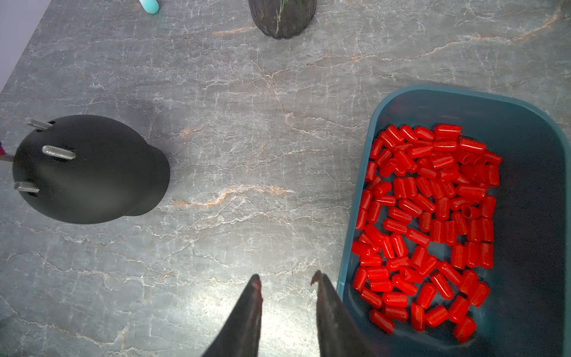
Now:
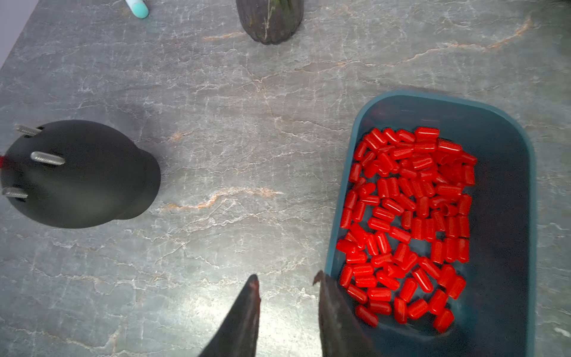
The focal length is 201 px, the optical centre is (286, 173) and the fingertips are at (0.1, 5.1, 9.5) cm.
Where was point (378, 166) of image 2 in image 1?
[395, 164]
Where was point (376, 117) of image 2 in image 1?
[393, 114]
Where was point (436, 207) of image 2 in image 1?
[457, 208]
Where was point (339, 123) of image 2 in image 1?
[353, 119]
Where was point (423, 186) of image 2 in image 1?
[443, 187]
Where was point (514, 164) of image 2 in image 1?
[545, 164]
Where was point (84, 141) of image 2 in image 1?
[94, 135]
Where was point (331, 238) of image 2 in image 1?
[346, 239]
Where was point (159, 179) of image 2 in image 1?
[168, 176]
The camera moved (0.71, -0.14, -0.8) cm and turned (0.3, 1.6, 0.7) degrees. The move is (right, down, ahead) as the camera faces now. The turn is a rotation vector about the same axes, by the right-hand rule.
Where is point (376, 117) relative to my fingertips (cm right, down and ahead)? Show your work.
In image 1: (393, 114)
Lens distortion: small
Without the rotation = (393, 114) rotated by (-0.3, -1.6, -0.7) degrees = (385, 115)
Shift in x = 385 - 376 = 9 px, too small to triangulate
Depth ~ 24.5 cm
Right of the camera ~ 11.0 cm
Down from the camera ~ -6.3 cm
From the fingertips = (right, down, depth) - fingertips = (11.0, -6.3, 24.5) - (0.1, 5.1, 9.5) = (10.9, -11.4, 15.0) cm
Is that point where the fingertips would close? no
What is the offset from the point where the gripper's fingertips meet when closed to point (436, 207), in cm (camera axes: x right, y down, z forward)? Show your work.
In image 1: (457, 208)
Lens distortion: small
Without the rotation = (457, 208) rotated by (-0.3, -1.6, -0.7) degrees = (448, 206)
Shift in x = 448 - 436 = 12 px
Pixels from centre = 448 - 286 = 162 px
Depth = (focal length * move right - pixels from centre * move ahead) / shift = (201 * 0.71 - 162 * (-0.8)) / 12 = (142.71 - (-129.6)) / 12 = 272.31 / 12 = 22.7 cm
Right of the camera ~ 16.9 cm
Down from the camera ~ 3.6 cm
From the fingertips = (right, down, depth) - fingertips = (16.9, 3.6, 22.7) - (0.1, 5.1, 9.5) = (16.8, -1.5, 13.2) cm
Is that point where the fingertips would close? no
